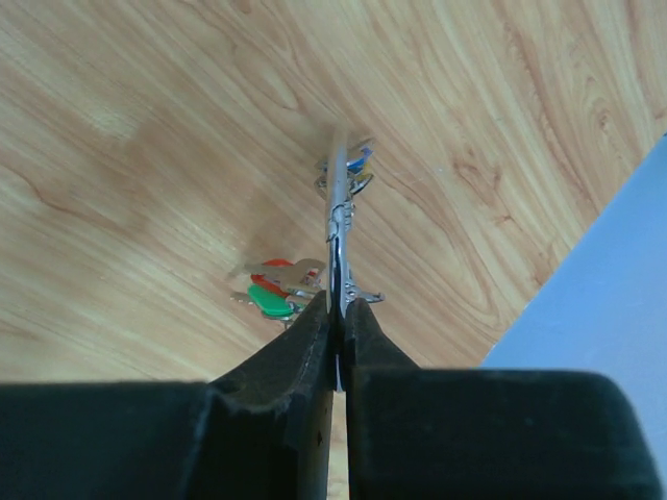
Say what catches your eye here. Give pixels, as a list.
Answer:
- keyring [339,208]

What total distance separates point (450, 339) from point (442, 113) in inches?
7.52

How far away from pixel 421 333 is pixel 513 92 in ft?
0.64

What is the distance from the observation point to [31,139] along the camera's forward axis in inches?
7.78

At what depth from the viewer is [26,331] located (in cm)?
22.5

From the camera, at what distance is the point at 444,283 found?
0.35 m

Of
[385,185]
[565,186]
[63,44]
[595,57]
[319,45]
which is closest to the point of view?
[63,44]

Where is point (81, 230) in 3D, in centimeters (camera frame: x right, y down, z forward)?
(-12.0, -0.9, 22.0)

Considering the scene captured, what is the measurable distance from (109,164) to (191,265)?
0.07m

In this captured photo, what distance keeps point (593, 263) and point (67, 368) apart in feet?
1.53

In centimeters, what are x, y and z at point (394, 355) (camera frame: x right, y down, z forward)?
(1.2, 2.1, 9.0)

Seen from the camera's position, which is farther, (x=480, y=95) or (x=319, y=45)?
(x=480, y=95)

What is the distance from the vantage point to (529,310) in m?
0.47

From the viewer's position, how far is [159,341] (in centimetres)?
25.8

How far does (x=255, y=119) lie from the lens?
23.7 centimetres

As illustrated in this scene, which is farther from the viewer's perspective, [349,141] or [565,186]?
[565,186]

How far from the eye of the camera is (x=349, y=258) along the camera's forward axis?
0.30 meters

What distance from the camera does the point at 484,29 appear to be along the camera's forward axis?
0.28 m
